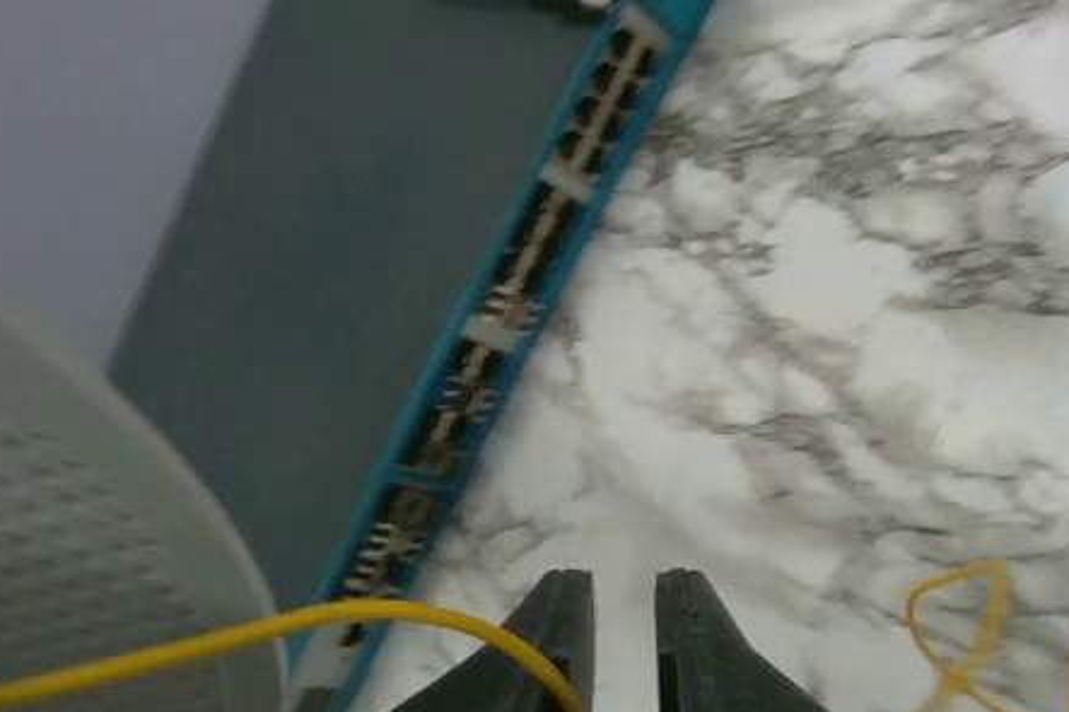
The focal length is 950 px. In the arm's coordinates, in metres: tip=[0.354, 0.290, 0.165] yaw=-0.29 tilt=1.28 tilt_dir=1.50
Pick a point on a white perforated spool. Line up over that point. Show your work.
White perforated spool: at (56, 541)
Where the gripper would land: (967, 678)
Error right in the picture ~ -0.018 m
Error up in the picture ~ -0.004 m
Picture right, in the arm's axes = (cos(yaw), sin(yaw)) = (cos(-0.29), sin(-0.29)) = (0.958, -0.286)
Picture up, in the arm's axes = (-sin(yaw), cos(yaw)) = (0.286, 0.958)
Move = error right * picture right + error up * picture up = -0.018 * (0.958, -0.286) + (-0.004) * (0.286, 0.958) = (-0.018, 0.001) m
Target = tip + move = (0.354, 0.290) + (-0.018, 0.001) = (0.336, 0.291) m
Distance to move = sqrt((-0.018)**2 + 0.001**2) = 0.018 m
Lined up before the move (within 0.02 m)? 0.018 < 0.02, so yes
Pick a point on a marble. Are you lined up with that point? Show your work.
Marble: at (1014, 244)
Where the gripper would land: (967, 678)
Error right in the picture ~ 0.031 m
Error up in the picture ~ 0.122 m
Picture right, in the arm's axes = (cos(yaw), sin(yaw)) = (cos(-0.29), sin(-0.29)) = (0.958, -0.286)
Picture up, in the arm's axes = (-sin(yaw), cos(yaw)) = (0.286, 0.958)
Move = error right * picture right + error up * picture up = 0.031 * (0.958, -0.286) + 0.122 * (0.286, 0.958) = (0.065, 0.108) m
Target = tip + move = (0.354, 0.290) + (0.065, 0.108) = (0.419, 0.398) m
Distance to move = sqrt(0.065**2 + 0.108**2) = 0.126 m
Lined up (within 0.02 m)? 0.126 >= 0.02, so no
